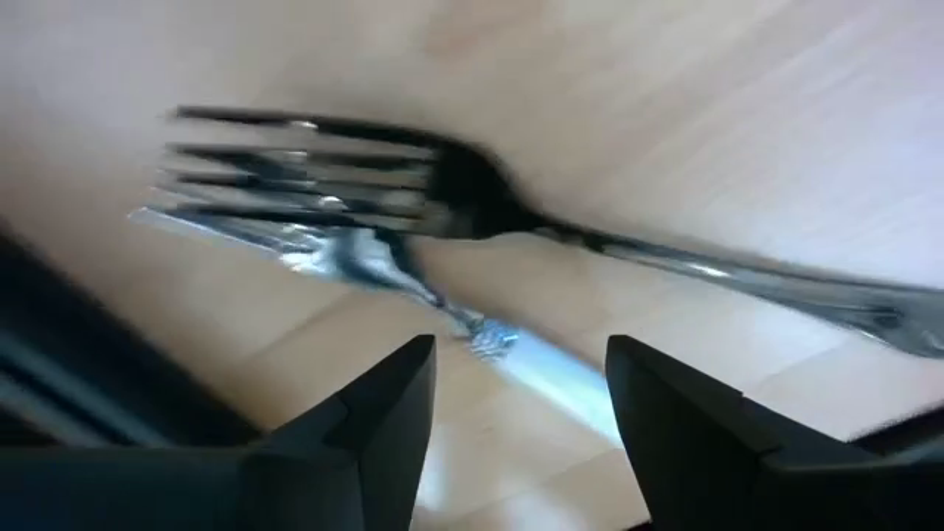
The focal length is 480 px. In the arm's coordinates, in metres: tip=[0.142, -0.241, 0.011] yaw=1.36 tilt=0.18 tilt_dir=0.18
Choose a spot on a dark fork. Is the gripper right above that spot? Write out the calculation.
Dark fork: pixel (440, 193)
Going straight down, the gripper lands at: (508, 300)
Offset right in the image ≈ -0.017 m
Offset up in the image ≈ 0.032 m
Image right, in the arm's axes = (cos(yaw), sin(yaw)) = (cos(1.36), sin(1.36)) = (0.209, 0.978)
Image up, in the arm's axes = (-sin(yaw), cos(yaw)) = (-0.978, 0.209)
Move = offset right × image right + offset up × image up = -0.017 × (0.209, 0.978) + 0.032 × (-0.978, 0.209) = (-0.035, -0.010) m
New position = tip + move = (0.142, -0.241) + (-0.035, -0.010) = (0.107, -0.251) m
Distance to move = √((-0.035)² + (-0.010)²) = 0.036 m
Lined up (within 0.02 m)? 0.036 ≥ 0.02, so no
